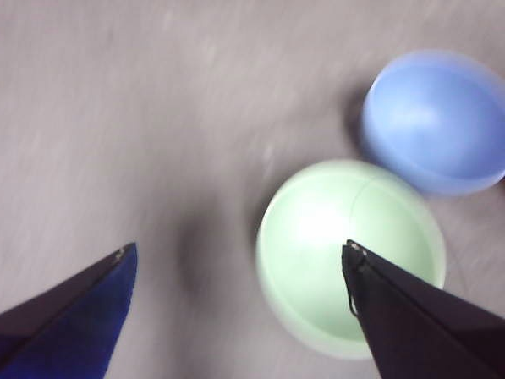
In the gripper's forward direction, the gap from the tips to the blue bowl located at x=434, y=110 measures 33.4 cm.
From the end effector fingertips to the green bowl located at x=334, y=201 it is 26.9 cm.
The horizontal offset in the image from the tool tip to the blue bowl located at x=434, y=110 is 22.0 cm right.
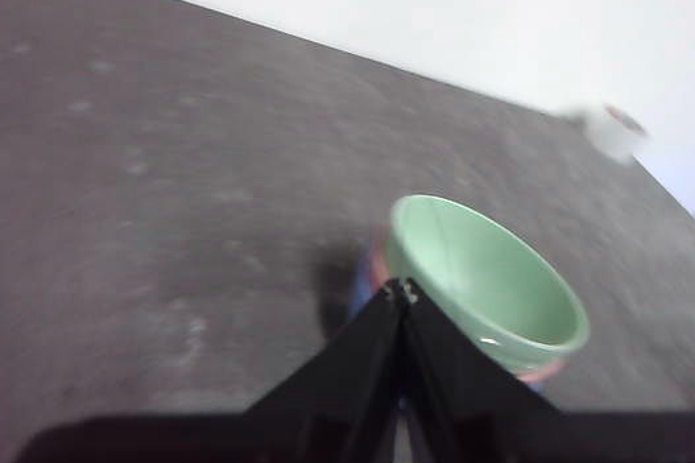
In the gripper's forward direction, the gap from the tips to the green bowl located at x=488, y=281 measures 31.0 cm.
The horizontal offset in the image from the tool tip to the green bowl located at x=488, y=281 is 6.9 cm right.
